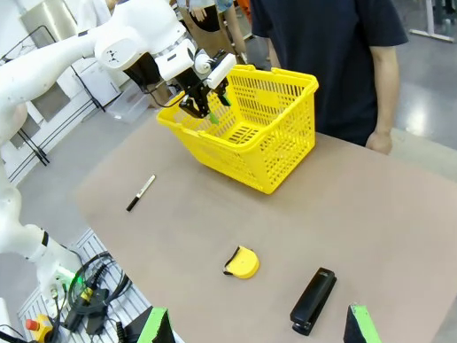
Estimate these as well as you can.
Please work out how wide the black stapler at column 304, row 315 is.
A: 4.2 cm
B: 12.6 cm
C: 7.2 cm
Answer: A
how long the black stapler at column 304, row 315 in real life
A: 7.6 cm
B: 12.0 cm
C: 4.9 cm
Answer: B
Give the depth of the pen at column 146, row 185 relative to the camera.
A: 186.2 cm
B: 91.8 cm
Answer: B
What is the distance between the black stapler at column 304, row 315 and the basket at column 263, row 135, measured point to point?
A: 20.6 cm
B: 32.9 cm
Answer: B
